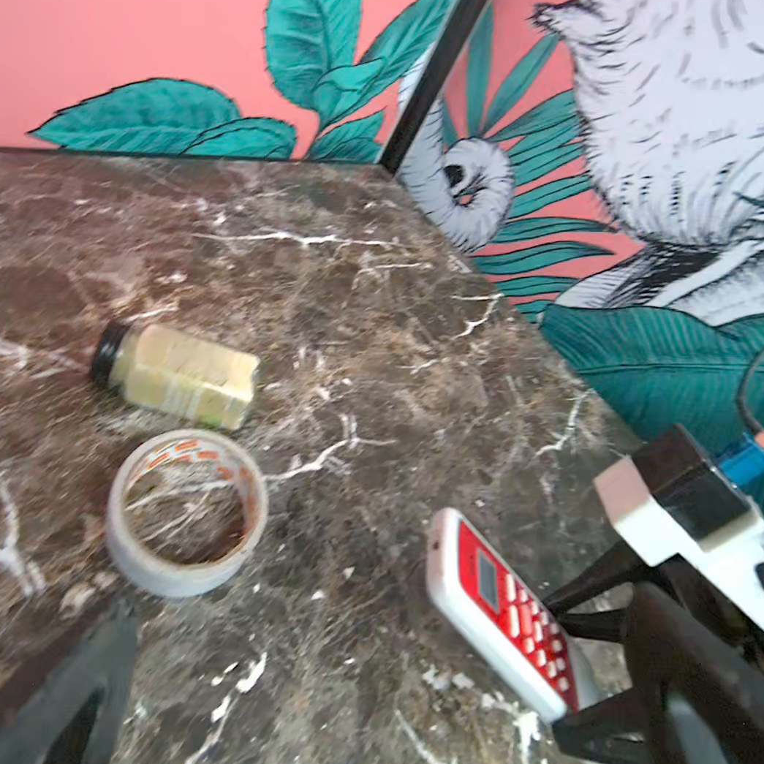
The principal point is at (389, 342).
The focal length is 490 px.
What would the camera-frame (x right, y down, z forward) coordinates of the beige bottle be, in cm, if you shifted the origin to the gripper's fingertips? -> [-13.4, -2.5, 23.5]
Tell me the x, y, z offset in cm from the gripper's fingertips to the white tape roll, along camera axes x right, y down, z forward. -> [-12.6, 2.0, 23.2]
